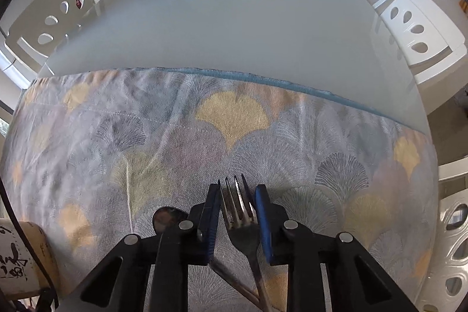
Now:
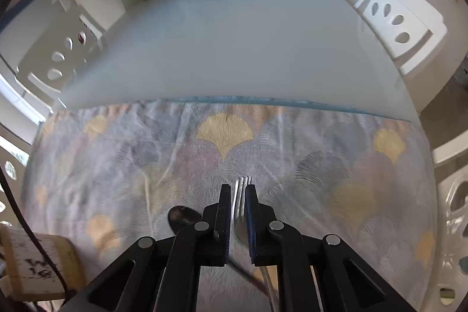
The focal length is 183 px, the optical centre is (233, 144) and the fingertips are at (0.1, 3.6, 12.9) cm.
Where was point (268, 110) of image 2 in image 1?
[288, 96]
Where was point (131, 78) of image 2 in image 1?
[124, 42]
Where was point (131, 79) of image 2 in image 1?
[124, 44]
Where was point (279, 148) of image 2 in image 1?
[299, 144]
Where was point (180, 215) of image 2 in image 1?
[171, 219]
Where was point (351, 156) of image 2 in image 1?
[373, 163]
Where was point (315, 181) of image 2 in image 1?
[334, 189]
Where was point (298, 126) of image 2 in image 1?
[322, 121]
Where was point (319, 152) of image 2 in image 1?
[342, 154]
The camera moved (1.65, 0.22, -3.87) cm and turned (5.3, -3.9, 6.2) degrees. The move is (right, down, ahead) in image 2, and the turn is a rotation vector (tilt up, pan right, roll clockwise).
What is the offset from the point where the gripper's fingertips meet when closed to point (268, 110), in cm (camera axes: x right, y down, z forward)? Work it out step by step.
Same point in image 1: (288, 96)
Lens distortion: small
With the camera's turn undone = (288, 96) rotated by (-5.3, 3.9, -6.2) degrees = (296, 107)
Shift in x = 296 - 268 = 28 px
Pixels from centre = 296 - 233 = 63 px
Depth = (focal length · move right - pixels from centre · move ahead) / shift = (183 · 1.65 - 63 · (-3.87)) / 28 = (301.95 - (-243.81)) / 28 = 545.76 / 28 = 19.5 cm
Right of the camera = (x - centre x) · depth / focal length = (268 - 233) · 19.5 / 183 = 3.7 cm
Down from the camera = (y - centre y) · depth / focal length = (110 - 144) · 19.5 / 183 = -3.6 cm
From the fingertips = (right, down, depth) - fingertips = (3.7, -3.6, 19.5) - (0.1, 3.6, 12.9) = (3.6, -7.2, 6.6) cm
Between the fingers? no
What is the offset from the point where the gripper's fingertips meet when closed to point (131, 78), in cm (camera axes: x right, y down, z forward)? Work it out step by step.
Same point in image 1: (124, 42)
Lens distortion: too large to triangulate
Depth by eye ≈ 25.4 cm
Right of the camera ≈ -17.1 cm
Down from the camera ≈ -11.0 cm
From the fingertips = (right, down, depth) - fingertips = (-17.1, -11.0, 25.4) - (0.1, 3.6, 12.9) = (-17.2, -14.6, 12.5) cm
Between the fingers? no
